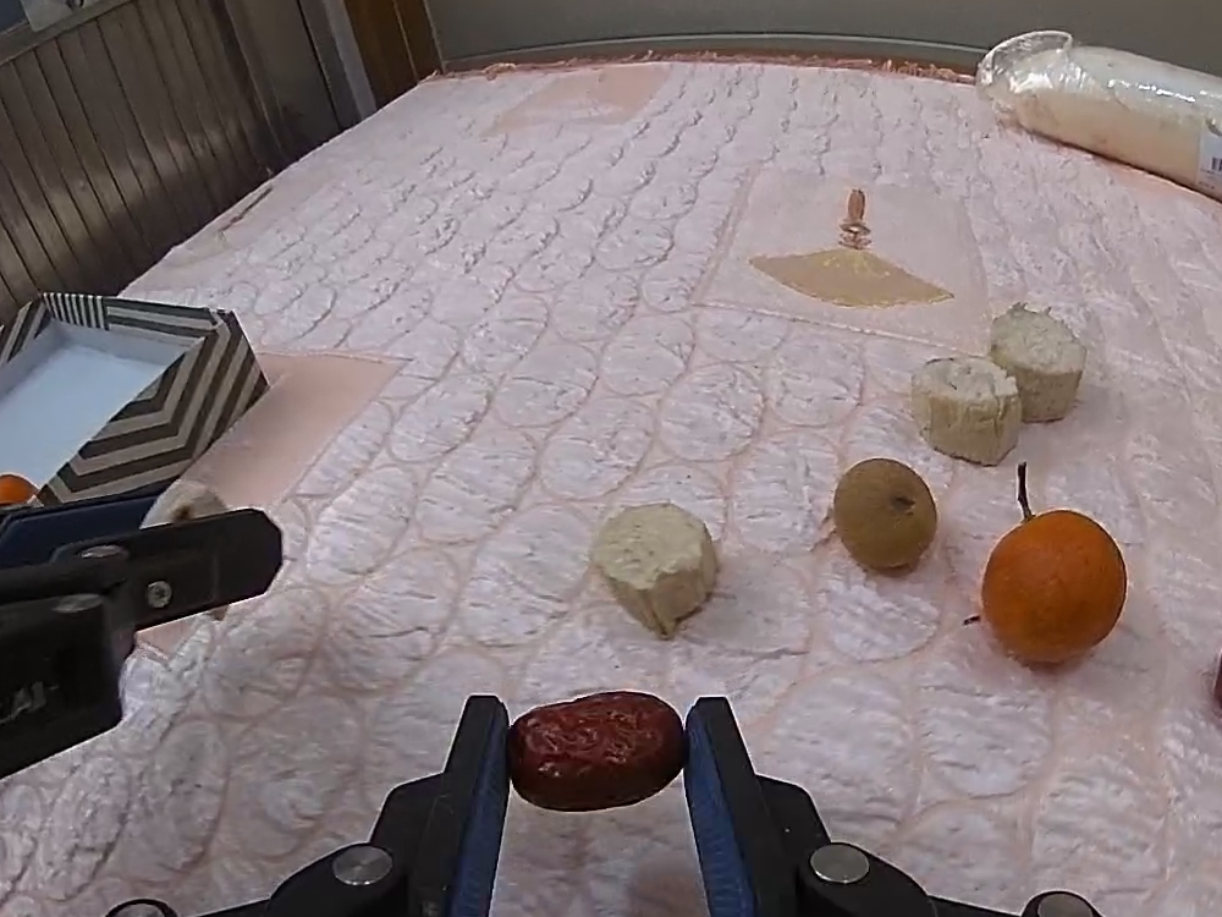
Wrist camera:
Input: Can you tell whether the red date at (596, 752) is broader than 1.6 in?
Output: no
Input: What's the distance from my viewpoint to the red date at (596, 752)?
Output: 11.6 cm
